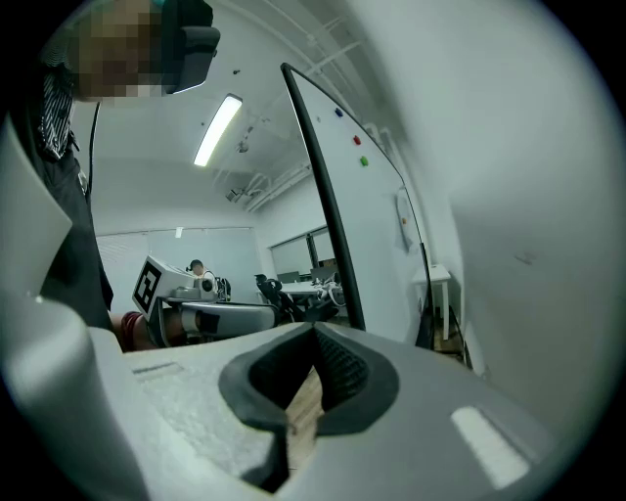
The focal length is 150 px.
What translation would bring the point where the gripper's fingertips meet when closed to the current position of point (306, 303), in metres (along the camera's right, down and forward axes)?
(-0.123, 0.830, 2.270)

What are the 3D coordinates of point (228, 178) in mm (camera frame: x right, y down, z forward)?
(-2261, -1899, 3341)

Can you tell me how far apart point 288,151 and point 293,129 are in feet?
1.80

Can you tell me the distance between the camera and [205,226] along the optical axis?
2.84 m

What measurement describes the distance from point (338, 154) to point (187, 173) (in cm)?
410.8

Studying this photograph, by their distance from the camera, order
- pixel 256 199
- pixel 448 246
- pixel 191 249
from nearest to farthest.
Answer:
pixel 448 246, pixel 191 249, pixel 256 199

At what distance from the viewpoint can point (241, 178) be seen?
3587mm

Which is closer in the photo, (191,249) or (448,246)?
(448,246)

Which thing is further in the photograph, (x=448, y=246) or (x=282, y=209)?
(x=282, y=209)

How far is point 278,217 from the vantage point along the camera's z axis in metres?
3.54

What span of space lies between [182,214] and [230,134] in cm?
189.8

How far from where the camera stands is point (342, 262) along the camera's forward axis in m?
0.16

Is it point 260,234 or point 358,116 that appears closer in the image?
point 358,116

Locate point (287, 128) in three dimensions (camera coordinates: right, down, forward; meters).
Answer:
(-0.503, -2.247, 2.243)

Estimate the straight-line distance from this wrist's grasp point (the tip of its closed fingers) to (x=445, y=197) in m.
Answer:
2.29

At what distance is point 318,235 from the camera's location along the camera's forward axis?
3041 mm

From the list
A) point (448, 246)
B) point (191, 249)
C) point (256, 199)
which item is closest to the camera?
point (448, 246)

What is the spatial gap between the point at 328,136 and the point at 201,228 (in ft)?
11.77

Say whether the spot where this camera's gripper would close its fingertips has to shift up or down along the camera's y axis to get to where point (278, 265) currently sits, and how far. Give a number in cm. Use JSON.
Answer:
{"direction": "down", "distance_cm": 34.7}

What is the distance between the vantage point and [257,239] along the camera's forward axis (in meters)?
3.78

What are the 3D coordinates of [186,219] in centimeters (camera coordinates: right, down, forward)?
(-272.1, -66.2, 253.0)

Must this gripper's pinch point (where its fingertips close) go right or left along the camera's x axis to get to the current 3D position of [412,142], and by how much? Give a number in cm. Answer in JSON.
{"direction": "right", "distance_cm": 140.4}

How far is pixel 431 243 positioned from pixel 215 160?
14.030ft

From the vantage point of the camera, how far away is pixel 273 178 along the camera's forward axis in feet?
10.53

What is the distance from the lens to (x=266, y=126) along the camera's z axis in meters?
2.09

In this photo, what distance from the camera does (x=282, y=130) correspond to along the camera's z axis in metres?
2.27

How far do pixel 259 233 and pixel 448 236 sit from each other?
3.97 meters
